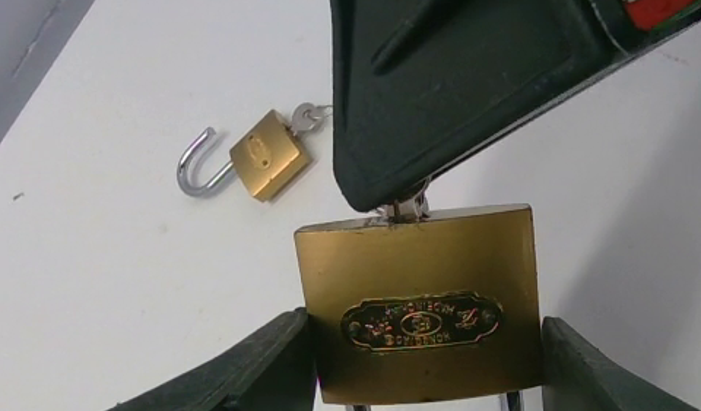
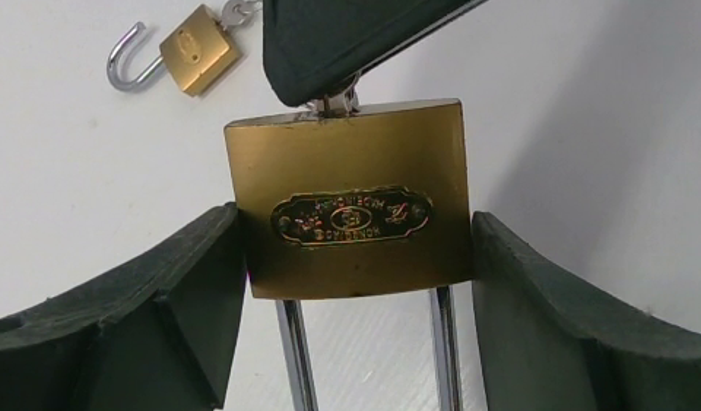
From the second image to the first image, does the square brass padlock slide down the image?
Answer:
yes
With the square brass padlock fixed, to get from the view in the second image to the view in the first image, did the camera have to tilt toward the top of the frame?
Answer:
yes
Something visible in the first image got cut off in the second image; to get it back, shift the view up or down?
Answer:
up
